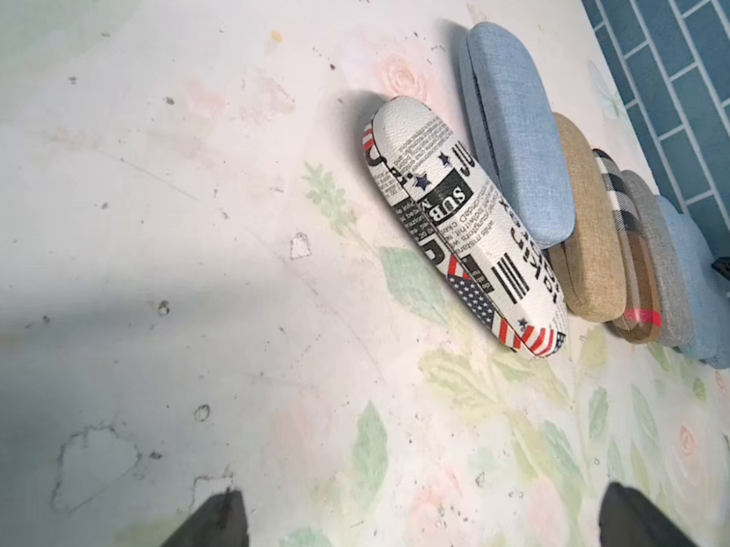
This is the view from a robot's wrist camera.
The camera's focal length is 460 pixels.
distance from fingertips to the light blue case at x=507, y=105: 24.6 cm
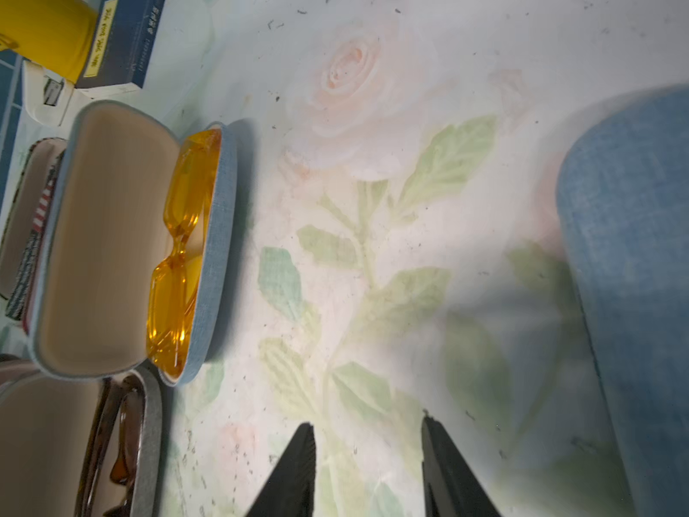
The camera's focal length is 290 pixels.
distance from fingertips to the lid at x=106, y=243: 18.7 cm
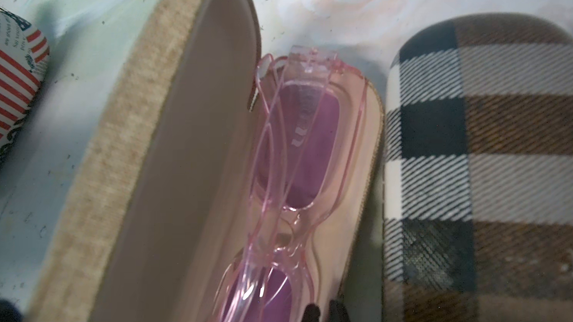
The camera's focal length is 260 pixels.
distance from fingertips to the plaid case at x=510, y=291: 6.0 cm
